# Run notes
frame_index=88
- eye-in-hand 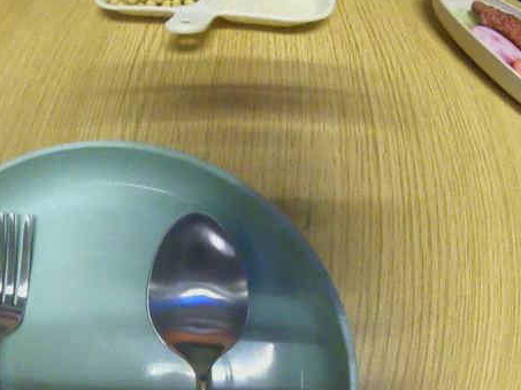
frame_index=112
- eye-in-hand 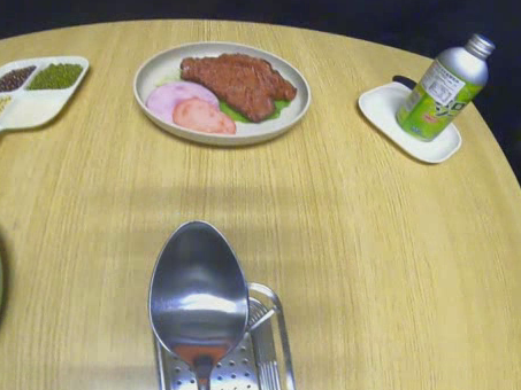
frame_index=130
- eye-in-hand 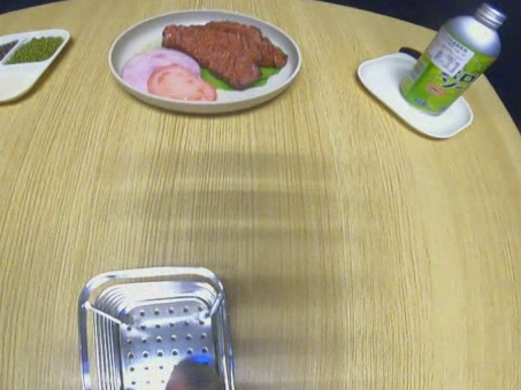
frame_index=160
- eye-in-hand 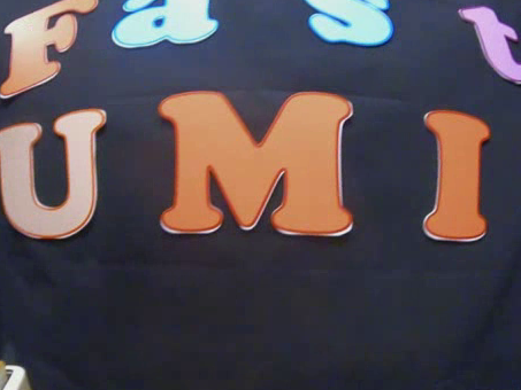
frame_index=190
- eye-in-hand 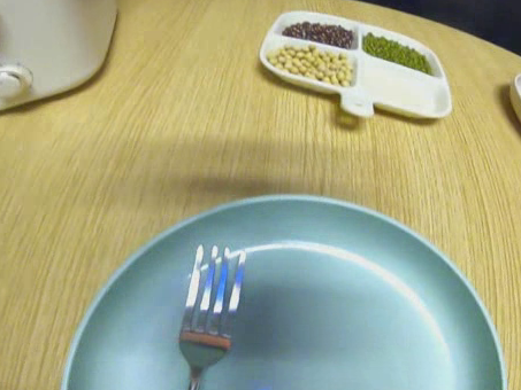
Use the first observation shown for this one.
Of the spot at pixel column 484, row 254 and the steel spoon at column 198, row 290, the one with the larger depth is the spot at pixel column 484, row 254.
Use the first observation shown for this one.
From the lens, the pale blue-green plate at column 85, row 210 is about 15.4 cm away.
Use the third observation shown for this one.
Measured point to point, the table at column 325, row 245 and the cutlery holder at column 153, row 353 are 16.8 cm apart.
